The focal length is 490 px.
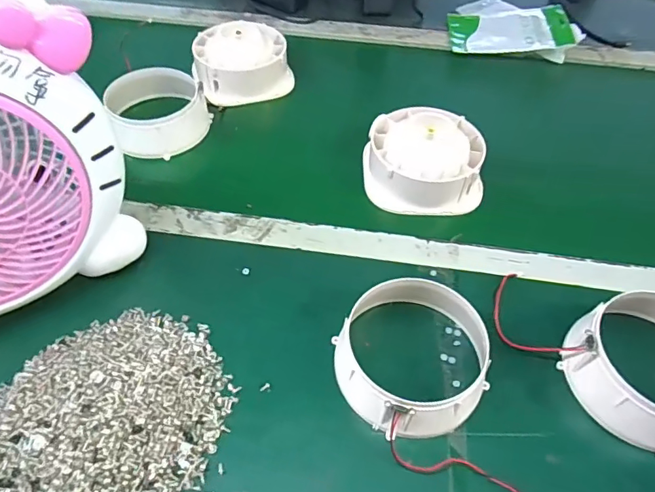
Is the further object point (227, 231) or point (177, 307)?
point (227, 231)

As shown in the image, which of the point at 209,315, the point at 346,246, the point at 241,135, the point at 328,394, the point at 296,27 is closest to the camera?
the point at 328,394

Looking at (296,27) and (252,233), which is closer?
(252,233)

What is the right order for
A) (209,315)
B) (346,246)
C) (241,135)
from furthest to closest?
(241,135)
(346,246)
(209,315)

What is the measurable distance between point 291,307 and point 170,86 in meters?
0.364

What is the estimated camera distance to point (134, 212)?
1.750 ft

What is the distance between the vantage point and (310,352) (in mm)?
437

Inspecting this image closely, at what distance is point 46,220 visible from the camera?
0.397m

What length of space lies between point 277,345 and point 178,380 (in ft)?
0.292

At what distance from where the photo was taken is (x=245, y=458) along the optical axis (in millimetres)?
381

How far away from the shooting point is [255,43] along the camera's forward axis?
2.192 feet

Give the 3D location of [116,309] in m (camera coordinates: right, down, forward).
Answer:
(-0.205, 0.062, 0.474)

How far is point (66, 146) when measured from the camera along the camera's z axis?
0.381 meters

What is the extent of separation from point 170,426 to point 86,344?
114 millimetres

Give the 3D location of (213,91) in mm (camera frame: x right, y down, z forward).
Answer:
(-156, -210, 667)

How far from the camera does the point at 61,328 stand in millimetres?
468

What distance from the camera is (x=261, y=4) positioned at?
82.8 centimetres

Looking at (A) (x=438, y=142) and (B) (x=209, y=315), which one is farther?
(A) (x=438, y=142)

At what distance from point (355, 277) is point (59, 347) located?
0.276m

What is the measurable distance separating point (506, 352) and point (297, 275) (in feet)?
0.679

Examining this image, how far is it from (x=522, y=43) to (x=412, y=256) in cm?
43.8

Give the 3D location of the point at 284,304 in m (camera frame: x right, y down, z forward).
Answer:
(-0.041, 0.055, 0.470)

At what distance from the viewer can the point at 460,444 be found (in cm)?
39.1
